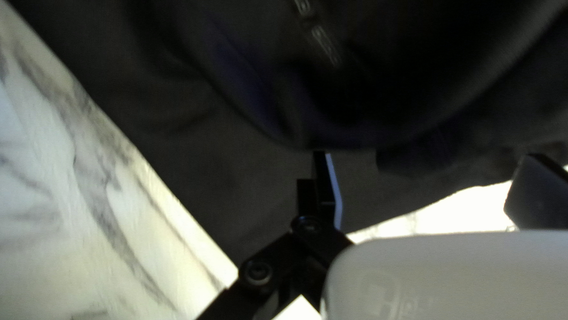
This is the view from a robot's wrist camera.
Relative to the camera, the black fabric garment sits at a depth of 16.1cm.
